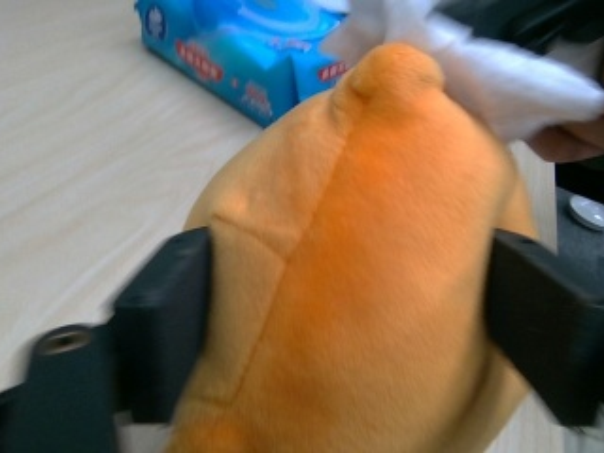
Need the closer of the toy located at (353, 284) and the surface at (227, 100) to the camera.

the toy located at (353, 284)

How far does the surface at (342, 174) lie from the point of view of this shot?

around 9.8 cm

distance camera the surface at (280, 372)

around 8.0 cm

